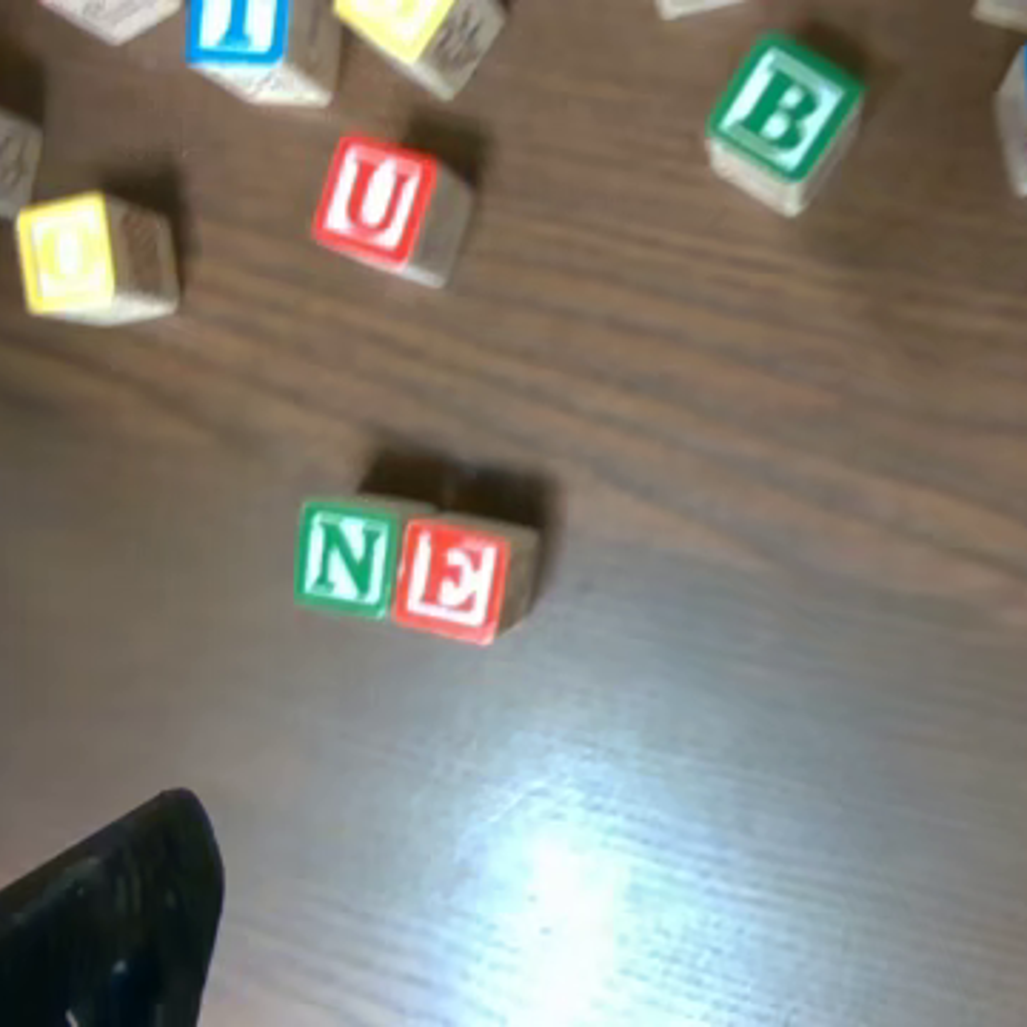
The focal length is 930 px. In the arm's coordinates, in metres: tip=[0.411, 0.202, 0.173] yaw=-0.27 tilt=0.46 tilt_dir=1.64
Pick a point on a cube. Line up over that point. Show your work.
Cube: at (98, 252)
Where the gripper would land: (752, 631)
Error right in the image: about -0.188 m
Error up in the image: about 0.110 m
Image right, in the arm's axes = (cos(yaw), sin(yaw)) = (cos(-0.27), sin(-0.27)) = (0.964, -0.267)
Image up, in the arm's axes = (-sin(yaw), cos(yaw)) = (0.267, 0.964)
Move = error right * image right + error up * image up = -0.188 * (0.964, -0.267) + 0.110 * (0.267, 0.964) = (-0.152, 0.156) m
Goal = tip + move = (0.411, 0.202) + (-0.152, 0.156) = (0.259, 0.358) m
Length of the move = sqrt((-0.152)^2 + 0.156^2) = 0.218 m
Lined up before moving (within 0.02 m)? 0.218 >= 0.02, so no
